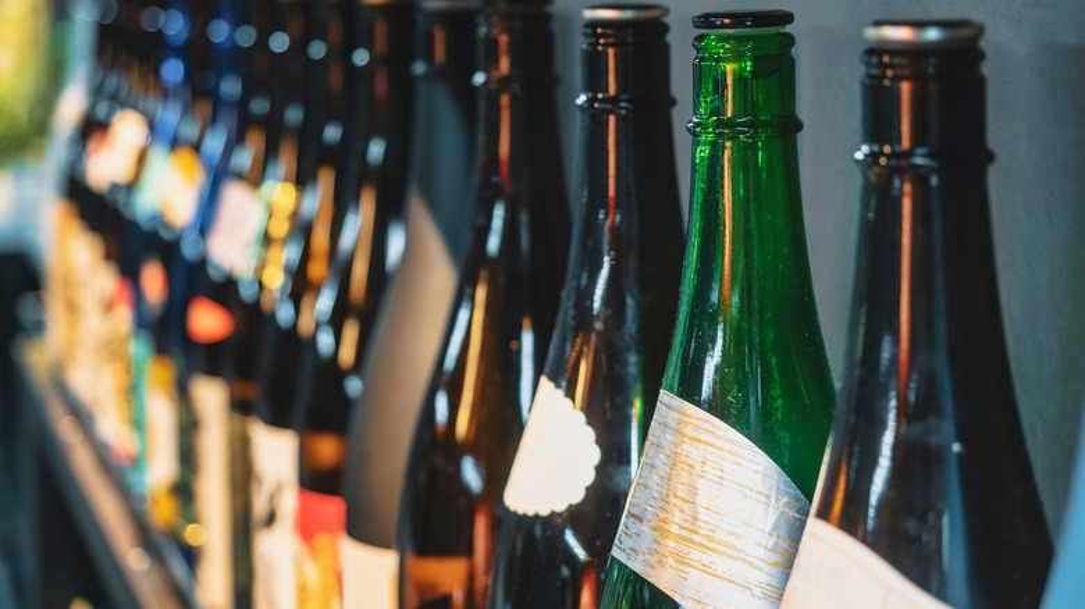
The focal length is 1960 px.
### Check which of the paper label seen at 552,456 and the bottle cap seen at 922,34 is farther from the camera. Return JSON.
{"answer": "paper label"}

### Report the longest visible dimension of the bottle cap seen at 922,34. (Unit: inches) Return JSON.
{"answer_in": 1.4}

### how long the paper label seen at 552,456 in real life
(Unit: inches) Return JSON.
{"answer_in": 2.0}

